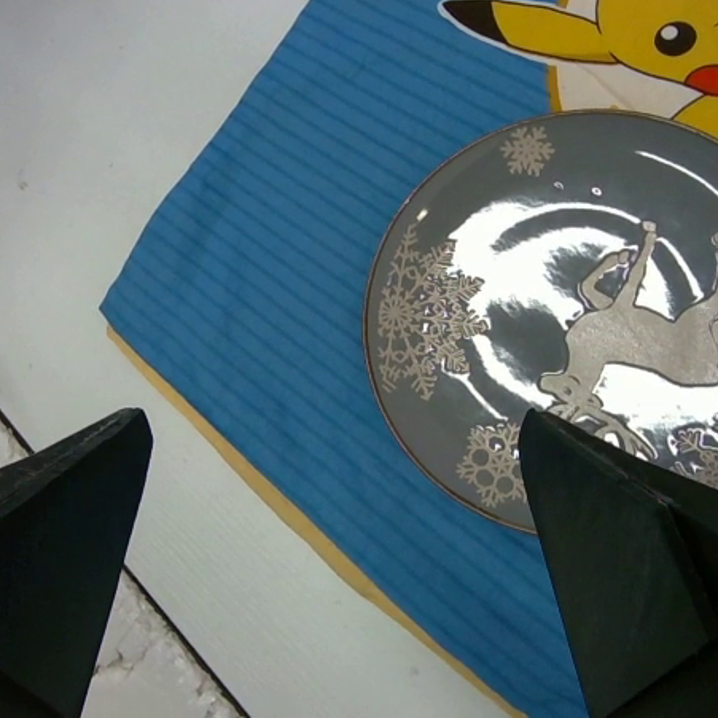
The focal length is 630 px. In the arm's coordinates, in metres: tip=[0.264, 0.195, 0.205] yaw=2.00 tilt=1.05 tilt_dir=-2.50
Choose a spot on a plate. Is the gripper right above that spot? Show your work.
Plate: at (599, 268)
Going straight down, the gripper lands at: (465, 427)
Error right in the picture ≈ 0.069 m
Error up in the picture ≈ 0.079 m
Picture right, in the arm's axes = (cos(yaw), sin(yaw)) = (cos(2.00), sin(2.00)) = (-0.416, 0.909)
Picture up, in the arm's axes = (-sin(yaw), cos(yaw)) = (-0.909, -0.416)
Move = error right × picture right + error up × picture up = 0.069 × (-0.416, 0.909) + 0.079 × (-0.909, -0.416) = (-0.101, 0.030) m
Goal = tip + move = (0.264, 0.195) + (-0.101, 0.030) = (0.163, 0.225) m
Length of the move = √((-0.101)² + 0.030²) = 0.105 m
Lined up (within 0.02 m)? 0.105 ≥ 0.02, so no
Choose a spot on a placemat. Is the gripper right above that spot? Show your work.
Placemat: at (234, 303)
Going straight down, the gripper lands at: (465, 427)
Error right in the picture ≈ -0.141 m
Error up in the picture ≈ 0.078 m
Picture right, in the arm's axes = (cos(yaw), sin(yaw)) = (cos(2.00), sin(2.00)) = (-0.416, 0.909)
Picture up, in the arm's axes = (-sin(yaw), cos(yaw)) = (-0.909, -0.416)
Move = error right × picture right + error up × picture up = -0.141 × (-0.416, 0.909) + 0.078 × (-0.909, -0.416) = (-0.012, -0.161) m
Goal = tip + move = (0.264, 0.195) + (-0.012, -0.161) = (0.252, 0.034) m
Length of the move = √((-0.012)² + (-0.161)²) = 0.161 m
Lined up (within 0.02 m)? 0.161 ≥ 0.02, so no
